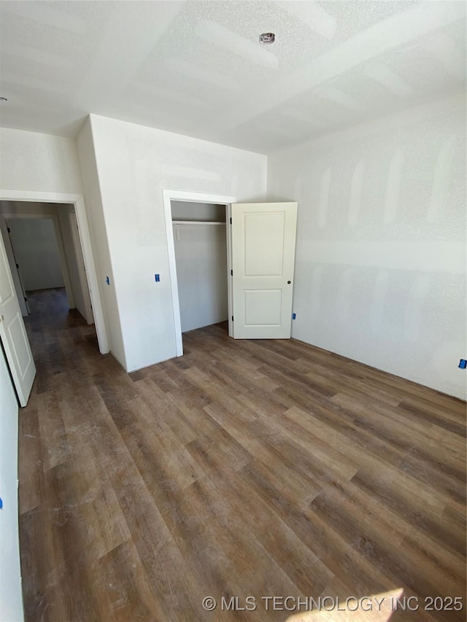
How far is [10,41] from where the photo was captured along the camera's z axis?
56.5 inches

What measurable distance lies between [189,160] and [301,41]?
5.88 ft

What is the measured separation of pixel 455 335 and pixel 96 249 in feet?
13.1

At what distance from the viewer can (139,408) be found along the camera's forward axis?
2424 millimetres

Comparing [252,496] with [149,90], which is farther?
[149,90]

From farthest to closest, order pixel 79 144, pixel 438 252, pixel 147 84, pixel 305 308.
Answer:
1. pixel 305 308
2. pixel 79 144
3. pixel 438 252
4. pixel 147 84

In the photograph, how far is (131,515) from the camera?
4.89ft

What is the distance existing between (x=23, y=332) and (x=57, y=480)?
1939 mm

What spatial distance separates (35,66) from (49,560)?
2932 mm

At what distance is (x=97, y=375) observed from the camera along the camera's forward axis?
9.80 feet

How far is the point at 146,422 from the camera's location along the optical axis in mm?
2242

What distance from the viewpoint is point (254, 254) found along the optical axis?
3652 millimetres

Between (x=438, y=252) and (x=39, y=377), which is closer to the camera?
(x=438, y=252)

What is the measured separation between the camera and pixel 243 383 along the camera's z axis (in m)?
2.80

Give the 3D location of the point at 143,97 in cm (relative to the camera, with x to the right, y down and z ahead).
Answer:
(-74, -176, 206)

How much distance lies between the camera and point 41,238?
790cm

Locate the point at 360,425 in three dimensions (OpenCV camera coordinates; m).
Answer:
(1.09, 0.98, 2.16)

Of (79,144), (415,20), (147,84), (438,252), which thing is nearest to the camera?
(415,20)

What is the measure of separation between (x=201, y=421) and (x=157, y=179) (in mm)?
2587

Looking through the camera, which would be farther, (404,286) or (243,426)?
(404,286)

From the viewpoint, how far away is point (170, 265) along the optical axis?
3133 mm

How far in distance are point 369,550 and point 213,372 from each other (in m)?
2.02

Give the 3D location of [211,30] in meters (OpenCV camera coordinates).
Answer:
(-0.12, -1.55, 1.39)
